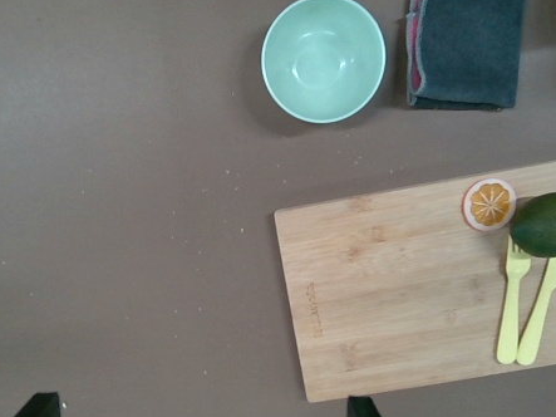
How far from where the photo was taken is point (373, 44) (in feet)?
1.603

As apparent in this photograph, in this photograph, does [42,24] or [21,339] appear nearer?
[42,24]

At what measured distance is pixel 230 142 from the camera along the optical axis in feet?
1.789

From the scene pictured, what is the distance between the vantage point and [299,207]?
0.549 metres

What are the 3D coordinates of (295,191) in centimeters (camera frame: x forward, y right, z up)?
(55.6, 1.9, 1.9)

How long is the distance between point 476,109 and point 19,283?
563 millimetres

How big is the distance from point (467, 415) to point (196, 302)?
1.191 ft

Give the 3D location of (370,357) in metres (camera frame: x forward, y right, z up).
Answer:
(0.577, 0.109, -0.177)

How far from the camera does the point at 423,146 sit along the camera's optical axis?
1.815ft

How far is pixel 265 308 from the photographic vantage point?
577mm

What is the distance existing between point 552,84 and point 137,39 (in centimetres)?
45.0

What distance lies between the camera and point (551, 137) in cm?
55.6

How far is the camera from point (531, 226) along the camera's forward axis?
51.0 cm

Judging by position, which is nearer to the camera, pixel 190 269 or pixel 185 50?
pixel 185 50

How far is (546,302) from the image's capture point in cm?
56.9

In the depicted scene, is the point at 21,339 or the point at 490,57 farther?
the point at 21,339

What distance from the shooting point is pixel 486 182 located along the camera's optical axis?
54.6cm

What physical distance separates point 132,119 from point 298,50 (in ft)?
0.642

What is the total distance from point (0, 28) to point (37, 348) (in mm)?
378

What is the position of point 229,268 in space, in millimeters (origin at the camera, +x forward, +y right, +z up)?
(568, -58, -70)

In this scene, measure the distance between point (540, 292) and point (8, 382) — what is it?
0.652 m
